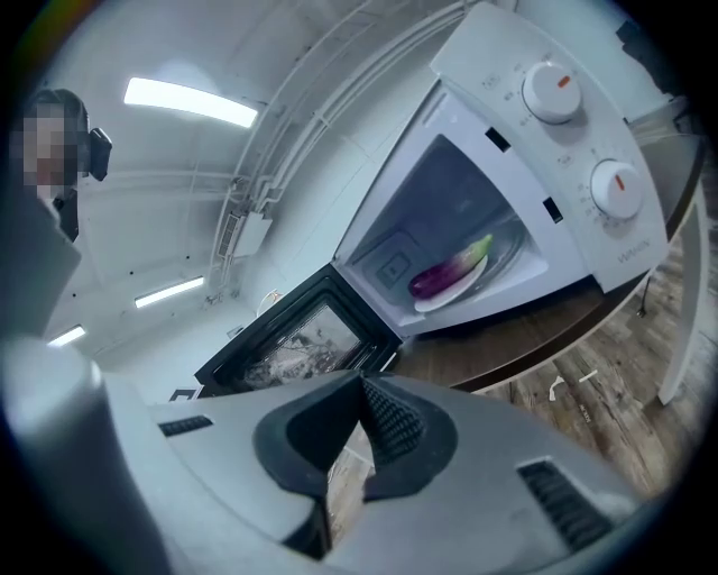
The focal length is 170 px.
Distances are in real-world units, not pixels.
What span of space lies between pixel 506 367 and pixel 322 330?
29.8 centimetres

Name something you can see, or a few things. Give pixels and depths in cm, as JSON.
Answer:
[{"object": "eggplant", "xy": [450, 271], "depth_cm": 24.9}]

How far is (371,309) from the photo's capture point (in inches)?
13.81

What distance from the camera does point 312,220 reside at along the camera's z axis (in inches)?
104.25

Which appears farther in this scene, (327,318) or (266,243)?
(266,243)

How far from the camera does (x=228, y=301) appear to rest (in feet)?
12.154

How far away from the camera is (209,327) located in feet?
10.364

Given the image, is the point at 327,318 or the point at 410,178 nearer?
the point at 410,178

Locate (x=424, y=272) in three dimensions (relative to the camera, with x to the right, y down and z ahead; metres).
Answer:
(0.116, -0.021, 0.293)

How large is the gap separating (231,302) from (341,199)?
3.741 m

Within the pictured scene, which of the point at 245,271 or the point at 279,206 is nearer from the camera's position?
the point at 279,206

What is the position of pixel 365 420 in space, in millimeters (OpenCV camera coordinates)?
(3, 91, 95)

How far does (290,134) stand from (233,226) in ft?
5.436

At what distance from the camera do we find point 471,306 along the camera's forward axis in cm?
21.1

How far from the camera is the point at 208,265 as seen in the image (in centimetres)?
272.3

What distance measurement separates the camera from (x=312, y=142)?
6.203 ft

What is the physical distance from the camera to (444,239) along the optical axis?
444mm

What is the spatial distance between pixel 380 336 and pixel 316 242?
2.657 meters
